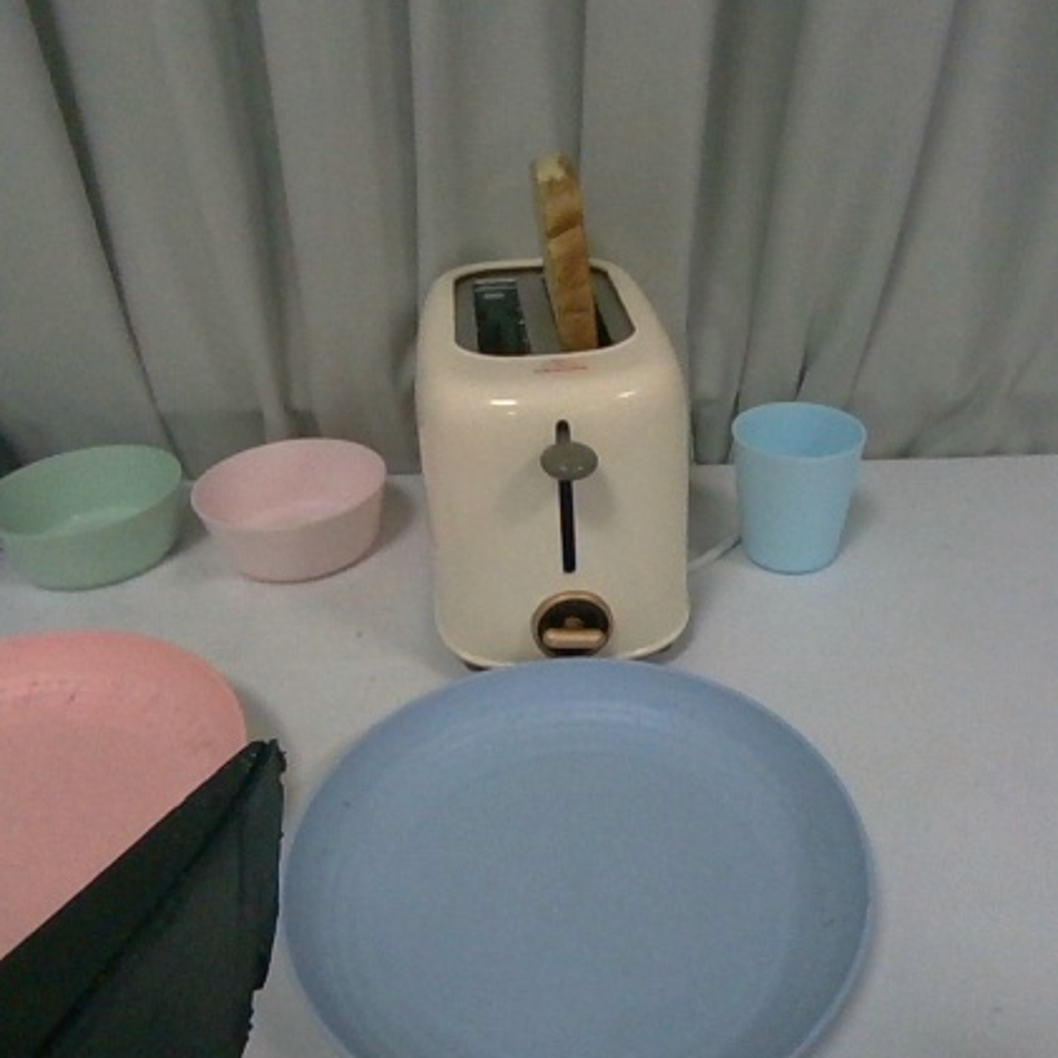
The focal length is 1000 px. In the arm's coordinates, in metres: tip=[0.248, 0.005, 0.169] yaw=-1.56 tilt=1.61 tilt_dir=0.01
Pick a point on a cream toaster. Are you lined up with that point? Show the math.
Cream toaster: pixel (554, 448)
Going straight down, the gripper lands: below the picture
Gap right in the picture: about -0.018 m
Gap up in the picture: about 0.314 m
Picture right, in the arm's axes = (cos(yaw), sin(yaw)) = (cos(-1.56), sin(-1.56)) = (0.011, -1.000)
Picture up, in the arm's axes = (-sin(yaw), cos(yaw)) = (1.000, 0.011)
Move = gap right * picture right + gap up * picture up = -0.018 * (0.011, -1.000) + 0.314 * (1.000, 0.011) = (0.314, 0.021) m
Goal = tip + move = (0.248, 0.005) + (0.314, 0.021) = (0.562, 0.026) m
Length of the move = sqrt(0.314^2 + 0.021^2) = 0.315 m
Lined up (within 0.02 m)? 0.315 >= 0.02, so no
